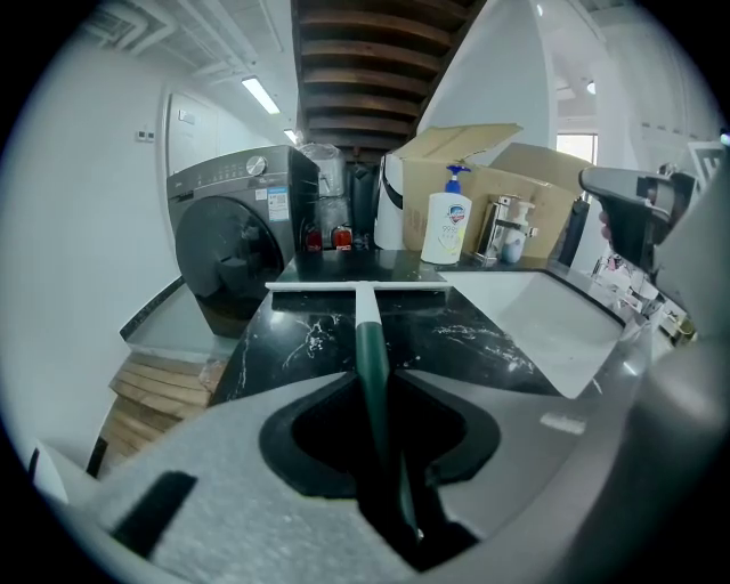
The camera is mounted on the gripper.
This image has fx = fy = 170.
The camera sees the point at (418, 203) at a depth of 613 mm.
Measured from the camera, the point at (381, 211) is 1339 mm away.
The vector from the point at (502, 367) to the point at (381, 211) has a length of 1411 mm.
Judging by eye, the point at (306, 319) is 175 mm from the camera.
